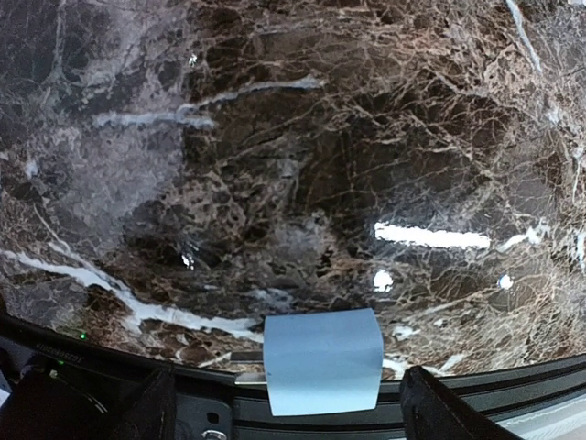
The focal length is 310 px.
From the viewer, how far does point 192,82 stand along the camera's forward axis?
0.093 metres

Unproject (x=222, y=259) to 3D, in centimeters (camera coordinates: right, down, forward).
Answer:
(-2.4, 1.4, 11.5)

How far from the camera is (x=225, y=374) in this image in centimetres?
13.7

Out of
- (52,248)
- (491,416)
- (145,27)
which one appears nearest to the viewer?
(145,27)

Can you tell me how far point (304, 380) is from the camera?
0.101m

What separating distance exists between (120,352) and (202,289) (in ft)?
0.216

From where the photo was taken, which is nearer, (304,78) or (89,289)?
(304,78)

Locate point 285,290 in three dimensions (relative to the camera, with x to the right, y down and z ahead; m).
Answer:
(0.000, 0.027, 0.119)

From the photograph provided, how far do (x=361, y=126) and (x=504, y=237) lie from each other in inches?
3.15

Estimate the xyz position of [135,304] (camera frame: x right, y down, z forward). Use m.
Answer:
(-0.066, 0.036, 0.123)

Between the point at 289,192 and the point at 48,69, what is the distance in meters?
0.108

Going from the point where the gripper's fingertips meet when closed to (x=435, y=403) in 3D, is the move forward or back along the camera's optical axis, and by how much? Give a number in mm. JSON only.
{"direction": "back", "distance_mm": 25}

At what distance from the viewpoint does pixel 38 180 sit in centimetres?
10.4

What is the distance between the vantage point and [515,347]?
135mm

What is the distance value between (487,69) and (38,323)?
0.242m

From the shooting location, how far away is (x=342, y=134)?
99 millimetres

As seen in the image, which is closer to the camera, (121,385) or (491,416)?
(121,385)

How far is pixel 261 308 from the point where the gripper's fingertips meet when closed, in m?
0.038

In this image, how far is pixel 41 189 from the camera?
10.5 centimetres

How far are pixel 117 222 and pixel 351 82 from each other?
99 mm

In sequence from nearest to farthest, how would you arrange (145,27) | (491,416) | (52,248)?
(145,27)
(52,248)
(491,416)

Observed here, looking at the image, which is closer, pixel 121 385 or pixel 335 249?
pixel 335 249

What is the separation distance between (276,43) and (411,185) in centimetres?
6.6

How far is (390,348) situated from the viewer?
131 millimetres

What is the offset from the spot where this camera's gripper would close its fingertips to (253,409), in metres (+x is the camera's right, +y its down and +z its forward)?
(-0.019, 0.045, 0.053)

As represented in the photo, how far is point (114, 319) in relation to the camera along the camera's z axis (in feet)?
0.416

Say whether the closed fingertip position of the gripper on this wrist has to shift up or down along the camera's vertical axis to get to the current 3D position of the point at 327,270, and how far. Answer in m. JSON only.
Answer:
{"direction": "up", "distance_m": 0.035}
